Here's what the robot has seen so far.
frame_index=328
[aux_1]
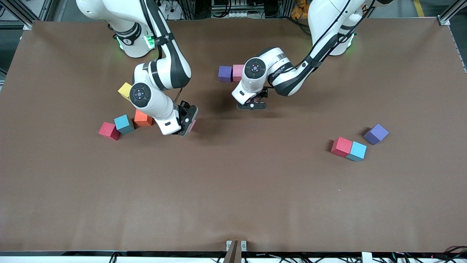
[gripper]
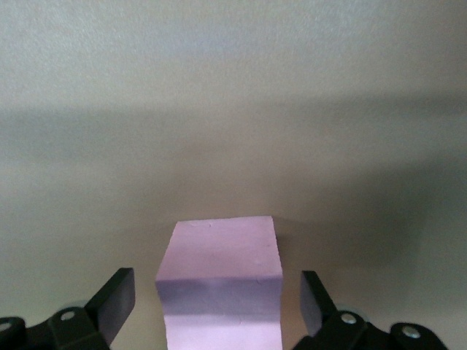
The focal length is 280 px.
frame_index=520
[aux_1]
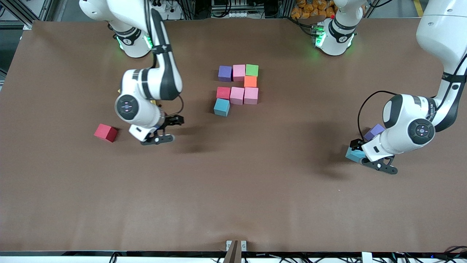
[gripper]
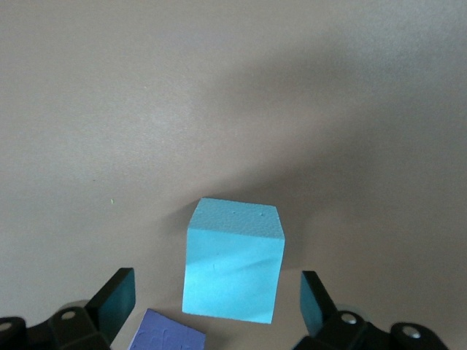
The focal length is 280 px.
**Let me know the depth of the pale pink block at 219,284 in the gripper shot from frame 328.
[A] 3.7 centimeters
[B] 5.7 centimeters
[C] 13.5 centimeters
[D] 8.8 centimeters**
[C]

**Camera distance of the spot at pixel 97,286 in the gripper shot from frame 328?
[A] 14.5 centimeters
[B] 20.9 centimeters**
[B]

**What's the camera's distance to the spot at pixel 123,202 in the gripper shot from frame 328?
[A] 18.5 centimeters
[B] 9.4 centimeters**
[A]

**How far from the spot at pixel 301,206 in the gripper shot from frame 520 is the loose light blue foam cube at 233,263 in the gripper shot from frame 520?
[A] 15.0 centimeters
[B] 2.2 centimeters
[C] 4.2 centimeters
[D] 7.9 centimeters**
[D]

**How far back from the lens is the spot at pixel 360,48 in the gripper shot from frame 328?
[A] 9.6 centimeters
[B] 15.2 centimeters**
[B]

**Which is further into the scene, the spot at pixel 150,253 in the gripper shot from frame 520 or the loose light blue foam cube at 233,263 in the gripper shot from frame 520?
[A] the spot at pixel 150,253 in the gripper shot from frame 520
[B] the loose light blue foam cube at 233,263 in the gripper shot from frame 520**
[A]

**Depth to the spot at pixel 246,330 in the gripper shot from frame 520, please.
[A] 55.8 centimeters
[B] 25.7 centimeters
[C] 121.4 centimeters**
[B]

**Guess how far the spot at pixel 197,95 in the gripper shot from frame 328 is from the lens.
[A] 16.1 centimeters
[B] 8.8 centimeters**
[A]

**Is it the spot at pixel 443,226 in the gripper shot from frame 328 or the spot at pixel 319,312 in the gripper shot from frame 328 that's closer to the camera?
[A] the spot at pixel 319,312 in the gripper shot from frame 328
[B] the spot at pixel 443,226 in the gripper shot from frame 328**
[A]

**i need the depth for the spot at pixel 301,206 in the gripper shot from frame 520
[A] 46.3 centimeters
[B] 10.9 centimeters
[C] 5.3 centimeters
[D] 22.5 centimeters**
[D]

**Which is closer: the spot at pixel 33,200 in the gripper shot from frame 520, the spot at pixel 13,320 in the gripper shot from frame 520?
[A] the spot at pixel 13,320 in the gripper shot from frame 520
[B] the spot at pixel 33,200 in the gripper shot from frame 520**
[A]

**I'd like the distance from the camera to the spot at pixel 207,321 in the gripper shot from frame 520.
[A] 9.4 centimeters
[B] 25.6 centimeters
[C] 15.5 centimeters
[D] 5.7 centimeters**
[B]

